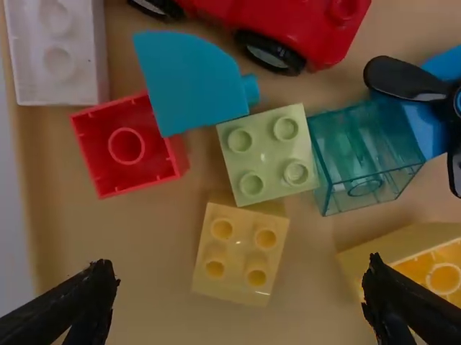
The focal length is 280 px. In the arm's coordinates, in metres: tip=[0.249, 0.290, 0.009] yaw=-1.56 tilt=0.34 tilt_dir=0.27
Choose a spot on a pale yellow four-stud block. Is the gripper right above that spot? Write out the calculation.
Pale yellow four-stud block: at (240, 251)
Where the gripper would land: (241, 258)
Gap right in the picture ≈ 0.000 m
Gap up in the picture ≈ 0.002 m
Picture right, in the arm's axes = (cos(yaw), sin(yaw)) = (cos(-1.56), sin(-1.56)) = (0.011, -1.000)
Picture up, in the arm's axes = (-sin(yaw), cos(yaw)) = (1.000, 0.011)
Move = gap right × picture right + gap up × picture up = 0.000 × (0.011, -1.000) + 0.002 × (1.000, 0.011) = (0.002, 0.000) m
Target = tip + move = (0.249, 0.290) + (0.002, 0.000) = (0.251, 0.290) m
Distance to move = √(0.002² + 0.000²) = 0.002 m
Lined up (within 0.02 m)? 0.002 < 0.02, so yes
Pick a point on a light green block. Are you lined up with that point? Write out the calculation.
Light green block: at (268, 154)
Where the gripper would land: (241, 258)
Gap right in the picture ≈ 0.009 m
Gap up in the picture ≈ 0.040 m
Picture right, in the arm's axes = (cos(yaw), sin(yaw)) = (cos(-1.56), sin(-1.56)) = (0.011, -1.000)
Picture up, in the arm's axes = (-sin(yaw), cos(yaw)) = (1.000, 0.011)
Move = gap right × picture right + gap up × picture up = 0.009 × (0.011, -1.000) + 0.040 × (1.000, 0.011) = (0.040, -0.009) m
Target = tip + move = (0.249, 0.290) + (0.040, -0.009) = (0.289, 0.281) m
Distance to move = √(0.040² + (-0.009)²) = 0.041 m
Lined up (within 0.02 m)? 0.041 ≥ 0.02, so no
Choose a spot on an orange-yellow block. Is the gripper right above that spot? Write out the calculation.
Orange-yellow block: at (425, 261)
Where the gripper would land: (241, 258)
Gap right in the picture ≈ 0.069 m
Gap up in the picture ≈ -0.001 m
Picture right, in the arm's axes = (cos(yaw), sin(yaw)) = (cos(-1.56), sin(-1.56)) = (0.011, -1.000)
Picture up, in the arm's axes = (-sin(yaw), cos(yaw)) = (1.000, 0.011)
Move = gap right × picture right + gap up × picture up = 0.069 × (0.011, -1.000) + (-0.001) × (1.000, 0.011) = (0.000, -0.069) m
Target = tip + move = (0.249, 0.290) + (0.000, -0.069) = (0.249, 0.221) m
Distance to move = √(0.000² + (-0.069)²) = 0.069 m
Lined up (within 0.02 m)? 0.069 ≥ 0.02, so no
